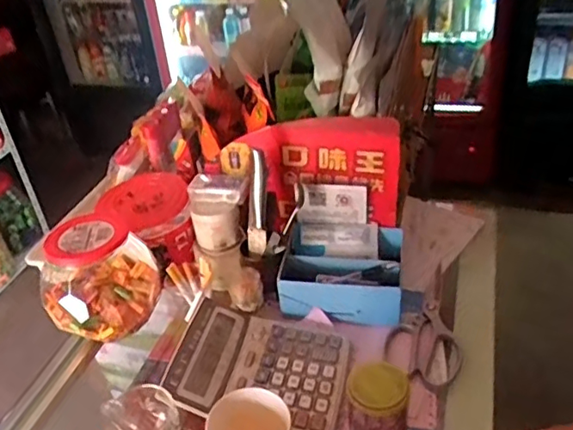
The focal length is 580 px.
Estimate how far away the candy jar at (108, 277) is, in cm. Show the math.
Opposite edges: (100, 212), (101, 342)
Actual size: about 16.6 cm
Apparent size = sqrt((101 - 100)^2 + (342 - 212)^2) = 130 px
Depth = focal length * actual size / apparent size = 580 * 16.6 / 130 = 74.1 cm
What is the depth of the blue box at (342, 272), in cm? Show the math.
Opposite edges: (277, 275), (399, 274)
Actual size: about 16.3 cm
Apparent size = sqrt((399 - 277)^2 + (275 - 274)^2) = 122 px
Depth = focal length * actual size / apparent size = 580 * 16.3 / 122 = 77.5 cm
